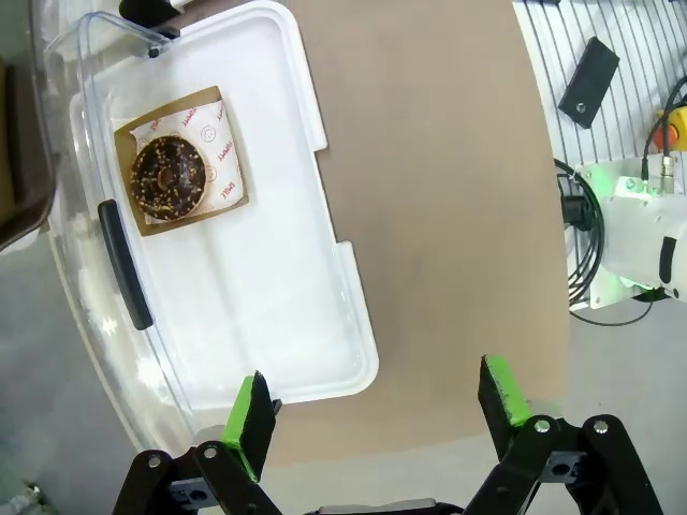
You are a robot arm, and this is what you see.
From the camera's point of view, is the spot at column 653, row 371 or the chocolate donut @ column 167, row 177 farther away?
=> The more distant is the spot at column 653, row 371.
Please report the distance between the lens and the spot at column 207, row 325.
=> 45.2 cm or so.
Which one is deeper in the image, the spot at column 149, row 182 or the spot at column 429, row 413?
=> The spot at column 429, row 413 is the more distant one.
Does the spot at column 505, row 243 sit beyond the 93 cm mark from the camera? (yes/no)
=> No.
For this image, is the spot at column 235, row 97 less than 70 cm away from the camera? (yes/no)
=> Yes.
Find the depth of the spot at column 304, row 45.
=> About 37.3 cm.
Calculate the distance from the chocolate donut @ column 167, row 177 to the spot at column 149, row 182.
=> Best guess: 2.4 cm.
